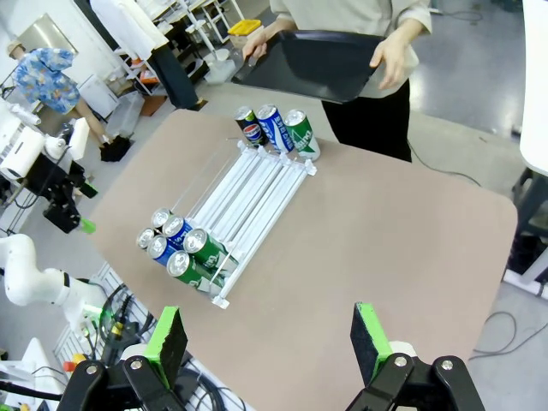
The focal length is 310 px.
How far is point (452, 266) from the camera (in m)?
0.50
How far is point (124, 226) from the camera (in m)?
0.90
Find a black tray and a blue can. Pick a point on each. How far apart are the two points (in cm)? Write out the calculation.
Black tray: at (325, 65), depth ≈ 70.7 cm
Blue can: at (274, 128), depth ≈ 71.6 cm
Gap in the image plane ≈ 20.8 cm
Depth gap = 71.6 - 70.7 = 0.9 cm
Distance = sqrt(gap in the image plane^2 + depth gap^2) = sqrt(20.8^2 + 0.9^2) = 20.8 cm
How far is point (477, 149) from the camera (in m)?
1.53
